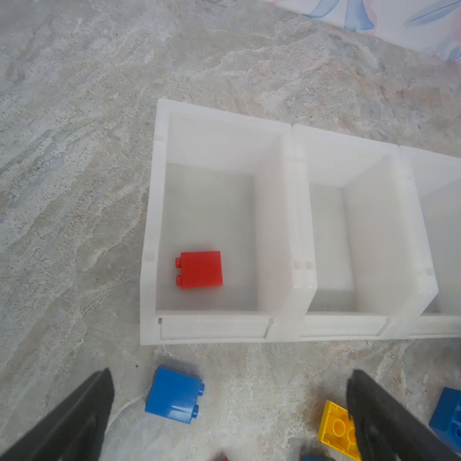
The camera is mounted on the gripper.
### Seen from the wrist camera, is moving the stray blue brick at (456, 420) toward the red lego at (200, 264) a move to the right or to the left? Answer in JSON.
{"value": "left"}

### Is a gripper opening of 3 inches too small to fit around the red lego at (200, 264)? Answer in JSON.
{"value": false}

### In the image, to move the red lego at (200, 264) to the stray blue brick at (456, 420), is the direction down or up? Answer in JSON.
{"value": "down"}

